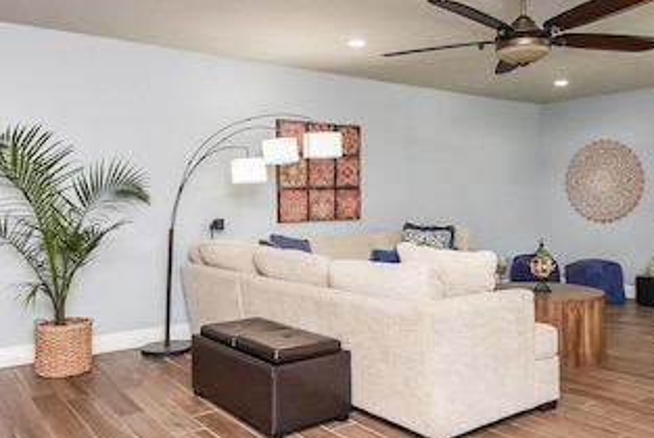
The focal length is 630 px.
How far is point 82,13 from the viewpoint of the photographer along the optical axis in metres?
4.38

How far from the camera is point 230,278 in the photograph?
452cm

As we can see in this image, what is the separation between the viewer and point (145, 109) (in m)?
5.29

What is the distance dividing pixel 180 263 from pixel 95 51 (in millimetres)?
1864

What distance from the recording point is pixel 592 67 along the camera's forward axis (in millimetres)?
5938

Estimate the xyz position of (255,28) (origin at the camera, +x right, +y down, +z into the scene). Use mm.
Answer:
(-517, -1426, 4651)

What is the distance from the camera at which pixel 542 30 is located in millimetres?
3296

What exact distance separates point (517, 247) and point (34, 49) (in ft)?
20.0

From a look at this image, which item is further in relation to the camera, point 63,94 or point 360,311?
point 63,94

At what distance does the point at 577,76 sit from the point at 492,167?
184 cm

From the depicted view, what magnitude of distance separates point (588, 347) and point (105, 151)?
13.0 feet

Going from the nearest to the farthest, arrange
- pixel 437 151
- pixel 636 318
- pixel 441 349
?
1. pixel 441 349
2. pixel 636 318
3. pixel 437 151

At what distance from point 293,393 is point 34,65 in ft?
10.7

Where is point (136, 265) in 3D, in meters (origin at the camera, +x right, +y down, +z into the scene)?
(-1.55, 0.38, 5.31)

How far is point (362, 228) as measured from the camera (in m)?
6.71

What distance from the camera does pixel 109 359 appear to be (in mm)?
4874

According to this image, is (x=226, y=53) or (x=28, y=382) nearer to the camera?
(x=28, y=382)

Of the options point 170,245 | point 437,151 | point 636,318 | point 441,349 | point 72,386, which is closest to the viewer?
point 441,349

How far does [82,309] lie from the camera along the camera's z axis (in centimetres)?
504

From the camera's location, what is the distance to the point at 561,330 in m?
4.41

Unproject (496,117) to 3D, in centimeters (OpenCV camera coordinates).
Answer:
(221, -132, 794)

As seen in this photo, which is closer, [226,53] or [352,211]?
[226,53]

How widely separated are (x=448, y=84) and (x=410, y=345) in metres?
4.53
